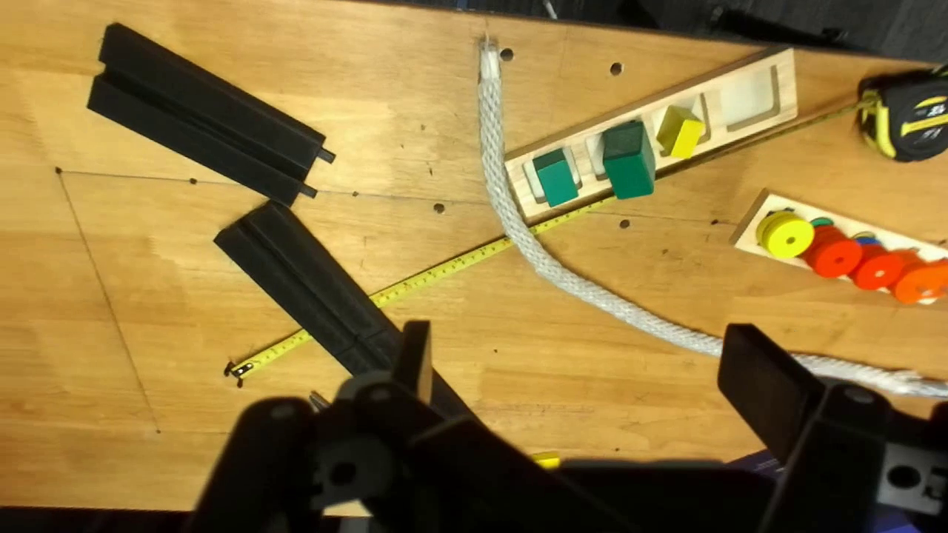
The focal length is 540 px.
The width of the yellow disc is 4.5 centimetres.
